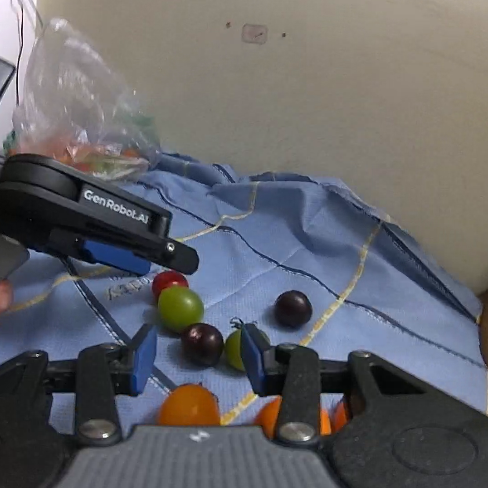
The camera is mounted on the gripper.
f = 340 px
If a radar at the camera scanned the scene, which of the red fruit seen at x=169, y=280 or the orange fruit seen at x=188, y=405 would give the shorter echo delay? the orange fruit
Rejecting the object shown higher in the frame, which of the red fruit seen at x=169, y=280 or the orange fruit seen at x=188, y=405 would be chosen? the orange fruit
If the red fruit seen at x=169, y=280 were picked up and set down right beside the orange fruit seen at x=188, y=405, would it have moved mostly toward the camera or away from the camera? toward the camera
